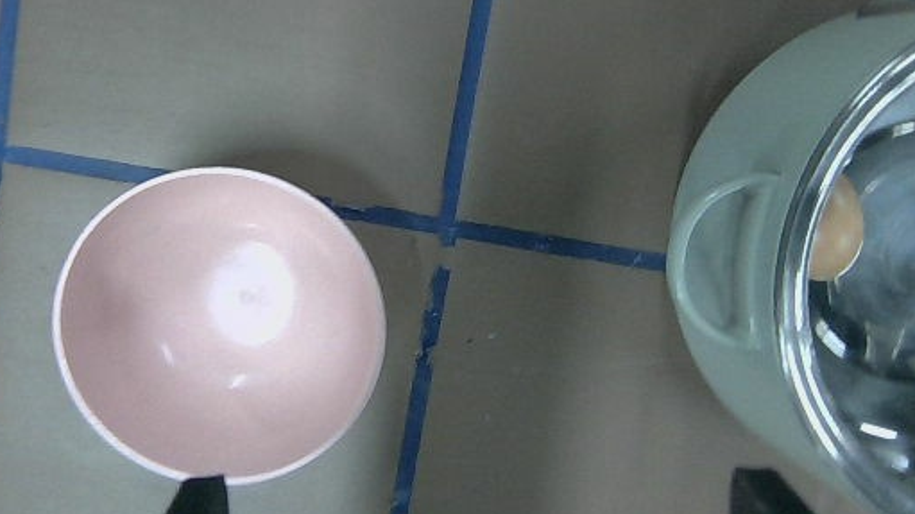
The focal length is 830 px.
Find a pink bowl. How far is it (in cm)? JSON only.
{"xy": [219, 310], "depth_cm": 43.4}
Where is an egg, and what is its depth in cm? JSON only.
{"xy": [837, 244], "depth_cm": 37.4}
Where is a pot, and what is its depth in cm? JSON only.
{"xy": [847, 369], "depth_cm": 40.7}
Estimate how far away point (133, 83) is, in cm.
42.9
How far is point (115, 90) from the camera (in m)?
0.43
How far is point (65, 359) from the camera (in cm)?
36.8
